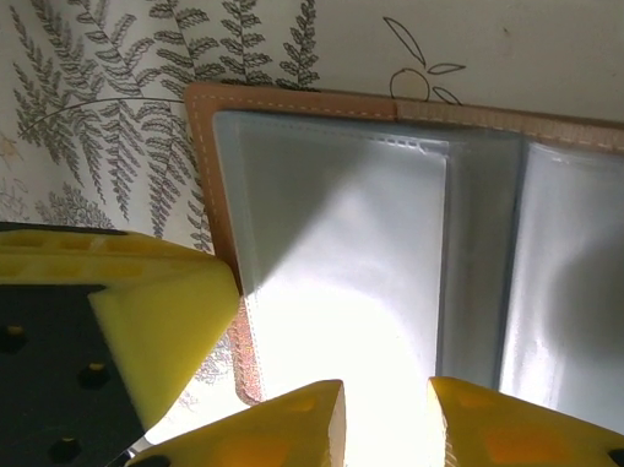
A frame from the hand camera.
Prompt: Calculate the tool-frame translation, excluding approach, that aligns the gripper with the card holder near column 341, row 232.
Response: The alignment correction needed for the card holder near column 341, row 232 in the gripper frame is 10 mm to the left and 26 mm up.

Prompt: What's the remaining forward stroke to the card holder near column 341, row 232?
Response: To be level with the card holder near column 341, row 232, the gripper must still advance 23 mm.

